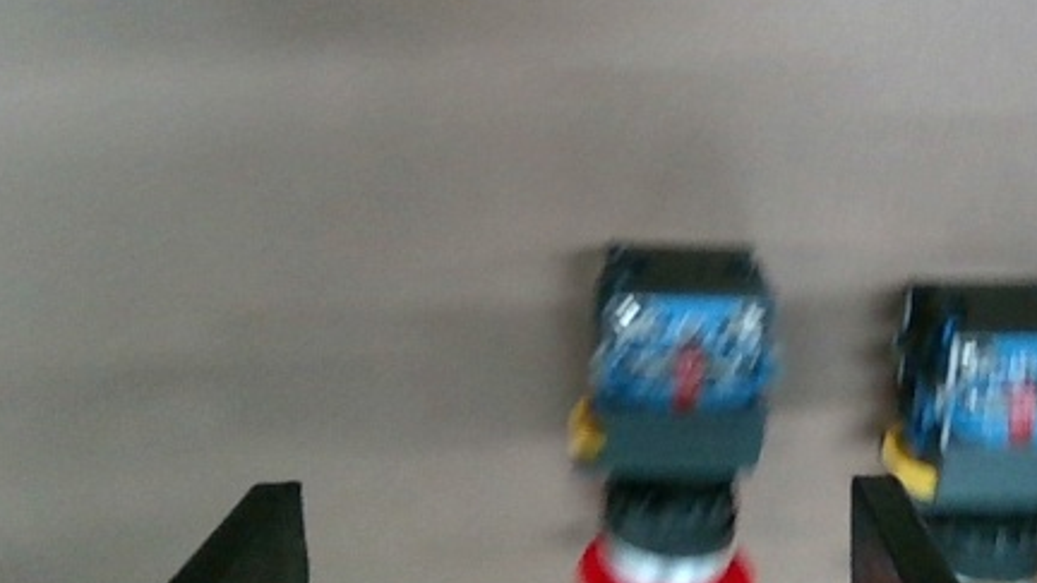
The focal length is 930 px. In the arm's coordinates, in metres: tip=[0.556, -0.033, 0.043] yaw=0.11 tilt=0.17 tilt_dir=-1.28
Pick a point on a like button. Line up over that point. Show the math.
Like button: pixel (1006, 406)
Where the gripper would land: (581, 417)
Offset right in the image ≈ 0.085 m
Offset up in the image ≈ 0.004 m
Image right, in the arm's axes = (cos(yaw), sin(yaw)) = (cos(0.11), sin(0.11)) = (0.994, 0.110)
Image up, in the arm's axes = (-sin(yaw), cos(yaw)) = (-0.110, 0.994)
Move = offset right · image right + offset up · image up = 0.085 · (0.994, 0.110) + 0.004 · (-0.110, 0.994) = (0.084, 0.013) m
Goal = tip + move = (0.556, -0.033) + (0.084, 0.013) = (0.640, -0.020) m
Length of the move = √(0.084² + 0.013²) = 0.085 m
Lined up before moving (within 0.02 m)? 0.085 ≥ 0.02, so no
